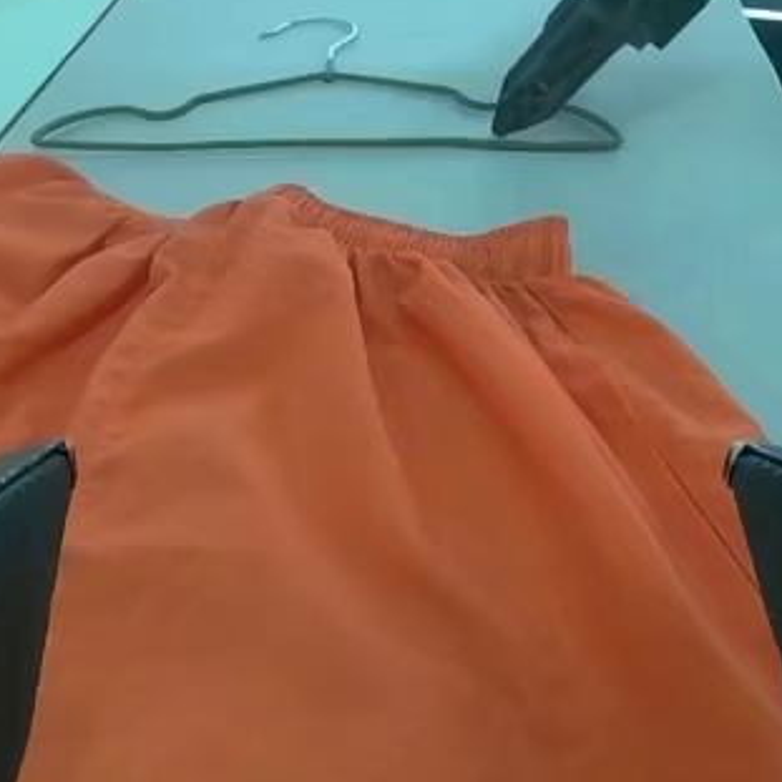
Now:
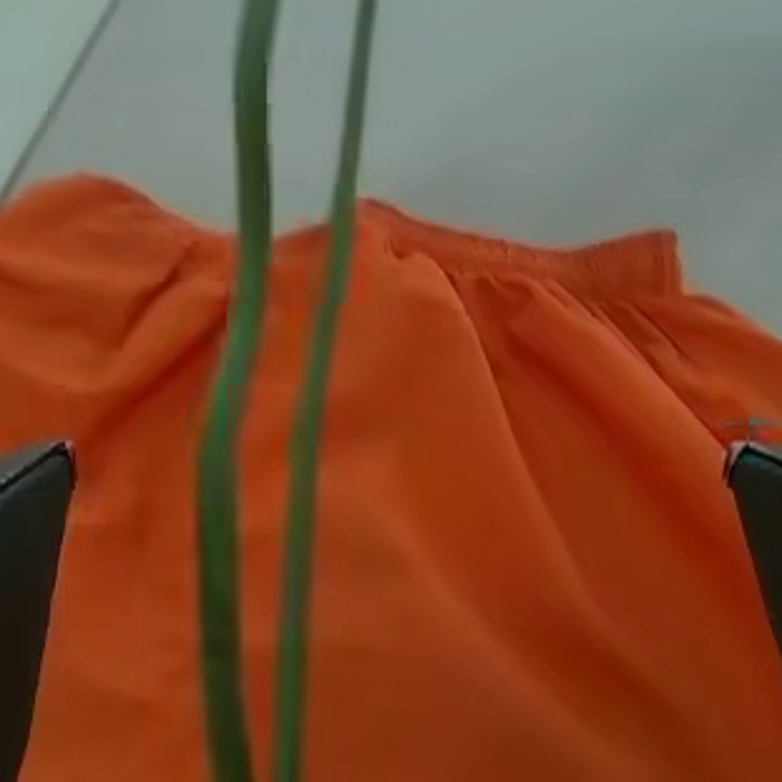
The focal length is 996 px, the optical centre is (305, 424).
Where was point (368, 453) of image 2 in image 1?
[240, 397]
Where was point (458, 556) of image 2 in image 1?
[305, 487]
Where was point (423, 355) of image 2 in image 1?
[306, 314]
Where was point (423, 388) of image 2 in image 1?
[301, 342]
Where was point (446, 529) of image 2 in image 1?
[298, 463]
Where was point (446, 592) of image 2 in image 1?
[286, 516]
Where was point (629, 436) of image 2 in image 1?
[484, 388]
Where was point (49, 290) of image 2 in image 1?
out of view
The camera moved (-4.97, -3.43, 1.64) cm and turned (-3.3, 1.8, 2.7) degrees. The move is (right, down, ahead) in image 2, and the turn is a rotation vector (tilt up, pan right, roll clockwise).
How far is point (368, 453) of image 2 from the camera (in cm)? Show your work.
Same point in image 1: (240, 397)
Lens distortion: small
With the camera's turn undone = (240, 397) rotated by (3.3, -1.8, -2.7) degrees = (206, 343)
Disparity in x = 206 - 368 = -162 px
Pixels from centre = 206 - 305 = -99 px
Depth = (focal length × move right - pixels from centre × move ahead) / disparity = (996 × (-4.97) - (-99) × 1.64) / (-162) = (-4950.12 - (-162.36)) / (-162) = -4787.76 / (-162) = 29.6 cm
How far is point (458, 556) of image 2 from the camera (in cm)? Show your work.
Same point in image 1: (305, 487)
Lens distortion: small
With the camera's turn undone = (305, 487) rotated by (3.3, -1.8, -2.7) degrees = (275, 430)
Disparity in x = 275 - 458 = -183 px
Pixels from centre = 275 - 305 = -30 px
Depth = (focal length × move right - pixels from centre × move ahead) / disparity = (996 × (-4.97) - (-30) × 1.64) / (-183) = (-4950.12 - (-49.2)) / (-183) = -4900.92 / (-183) = 26.8 cm
